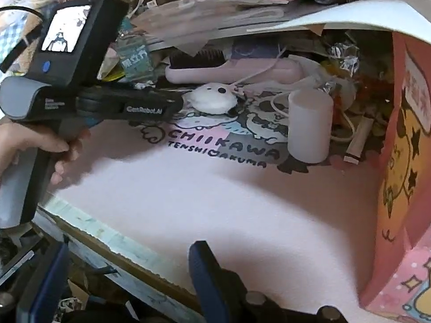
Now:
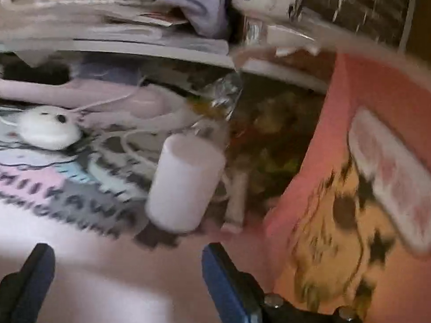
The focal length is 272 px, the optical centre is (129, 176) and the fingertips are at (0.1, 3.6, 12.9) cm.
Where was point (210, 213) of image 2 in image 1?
[337, 150]
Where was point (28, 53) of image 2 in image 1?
[185, 45]
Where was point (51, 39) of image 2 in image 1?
[201, 32]
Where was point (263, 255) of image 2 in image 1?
[376, 179]
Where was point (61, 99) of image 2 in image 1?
[221, 77]
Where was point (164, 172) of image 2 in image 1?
[293, 119]
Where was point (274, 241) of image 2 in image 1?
[382, 169]
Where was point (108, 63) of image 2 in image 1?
[253, 43]
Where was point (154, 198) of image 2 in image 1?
[290, 140]
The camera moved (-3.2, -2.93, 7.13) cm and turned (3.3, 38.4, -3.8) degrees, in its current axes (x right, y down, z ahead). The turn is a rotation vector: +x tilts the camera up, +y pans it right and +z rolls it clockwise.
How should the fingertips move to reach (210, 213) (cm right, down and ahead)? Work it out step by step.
Match in image 1: (337, 150)
Lens distortion: too large to triangulate
Depth by eye ≈ 19.3 cm
Right of the camera ≈ 6.0 cm
Down from the camera ≈ 2.7 cm
From the fingertips = (right, down, depth) − fingertips = (6.0, 2.7, 19.3) − (0.1, 3.6, 12.9) = (5.9, -0.9, 6.4) cm
Would the fingertips close on that exact spot? no
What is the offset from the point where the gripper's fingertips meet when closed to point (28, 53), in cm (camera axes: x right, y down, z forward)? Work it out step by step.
Match in image 1: (185, 45)
Lens distortion: too large to triangulate
Depth by eye ≈ 27.3 cm
Right of the camera ≈ -11.6 cm
Down from the camera ≈ -14.1 cm
From the fingertips = (right, down, depth) − fingertips = (-11.6, -14.1, 27.3) − (0.1, 3.6, 12.9) = (-11.7, -17.7, 14.4) cm
Would the fingertips close on that exact spot? no
